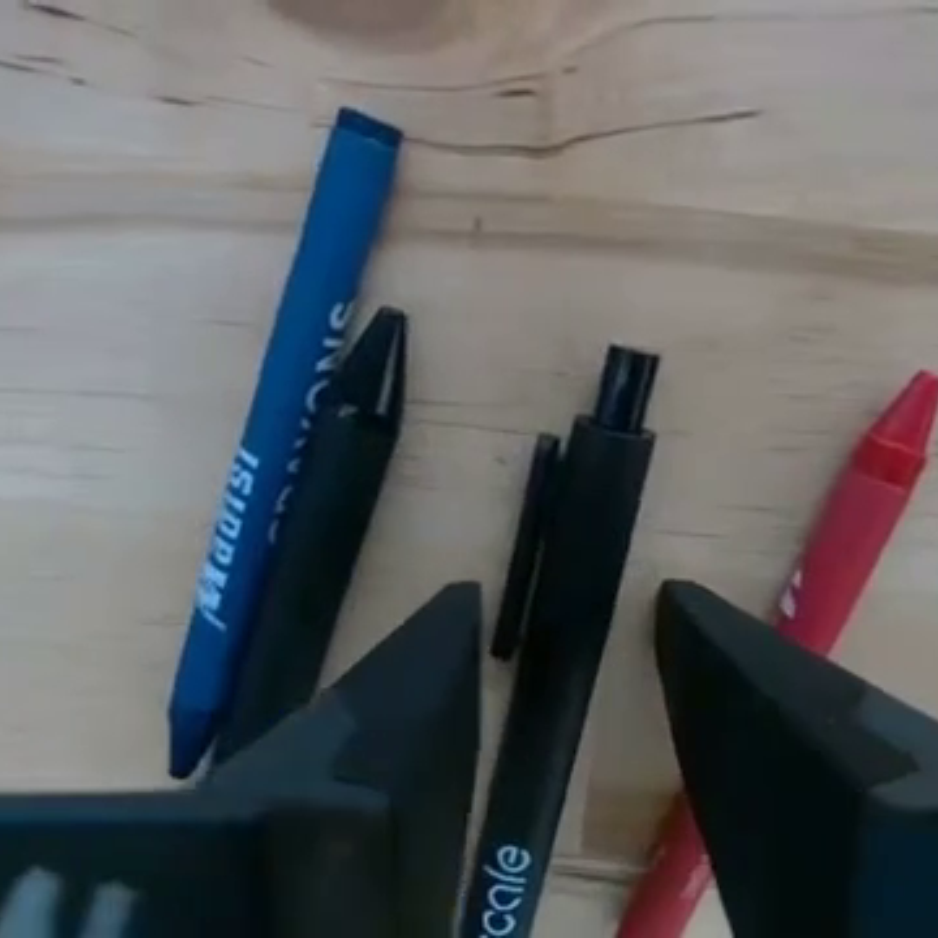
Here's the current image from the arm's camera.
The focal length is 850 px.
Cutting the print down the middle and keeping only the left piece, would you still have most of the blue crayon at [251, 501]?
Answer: Yes
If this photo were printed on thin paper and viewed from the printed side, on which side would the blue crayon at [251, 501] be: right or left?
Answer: Left
